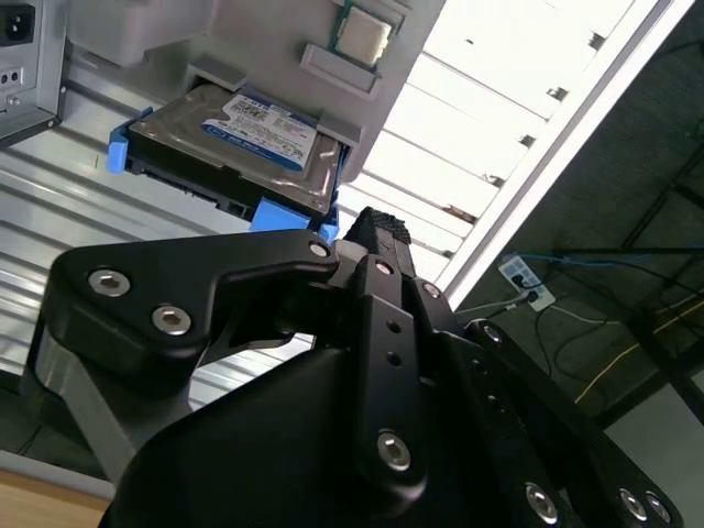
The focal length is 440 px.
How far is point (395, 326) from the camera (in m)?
0.096
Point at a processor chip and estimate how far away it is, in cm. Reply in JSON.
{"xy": [363, 40], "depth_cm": 30.1}
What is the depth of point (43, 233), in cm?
41.6
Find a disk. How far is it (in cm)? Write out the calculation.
Position in the image: (238, 138)
Endpoints: (151, 113), (333, 189)
Apparent size = sqrt((333 - 151)**2 + (189 - 113)**2) = 197 px
True size ~ 10.1 cm
Distance = focal length * true size / apparent size = 440 * 10.1 / 197 = 22.6 cm
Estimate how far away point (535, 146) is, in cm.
35.3
